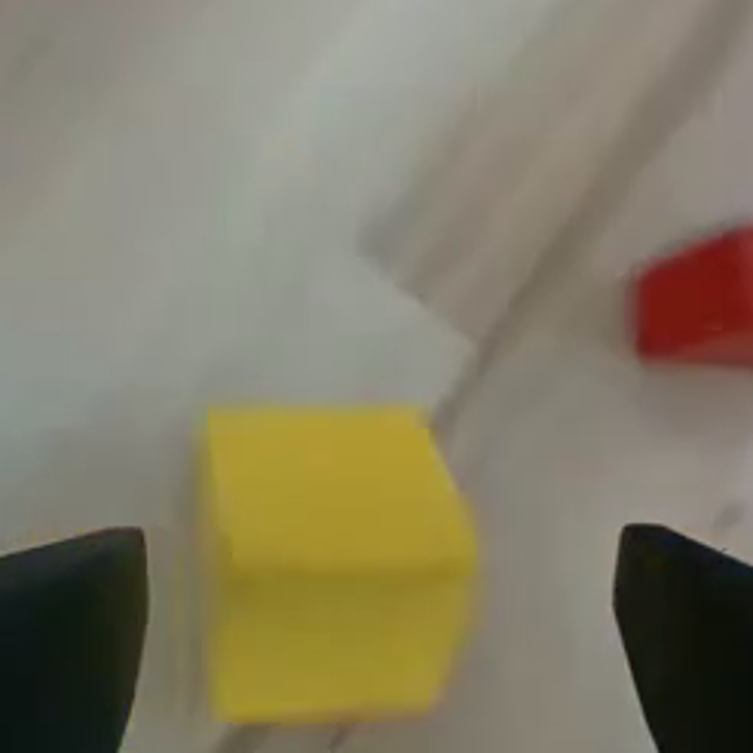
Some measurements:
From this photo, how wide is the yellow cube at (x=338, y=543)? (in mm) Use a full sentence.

Side to side, the width of the yellow cube at (x=338, y=543) is about 29 millimeters.

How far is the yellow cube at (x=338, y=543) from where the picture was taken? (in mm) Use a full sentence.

In camera coordinates, the yellow cube at (x=338, y=543) has a depth of 108 millimeters.

